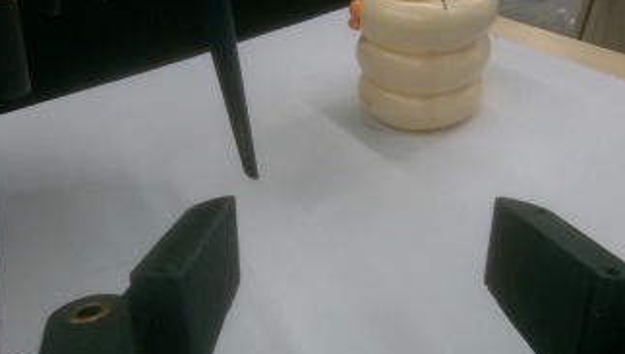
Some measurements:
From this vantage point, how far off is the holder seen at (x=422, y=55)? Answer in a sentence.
The camera sees the holder seen at (x=422, y=55) at a depth of 29.5 cm.
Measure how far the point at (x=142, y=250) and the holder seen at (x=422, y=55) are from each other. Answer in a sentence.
The 3D distance between the point at (x=142, y=250) and the holder seen at (x=422, y=55) comes to 22.9 cm.
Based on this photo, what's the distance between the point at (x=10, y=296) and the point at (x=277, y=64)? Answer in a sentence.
The real-world distance between the point at (x=10, y=296) and the point at (x=277, y=64) is approximately 31.5 cm.
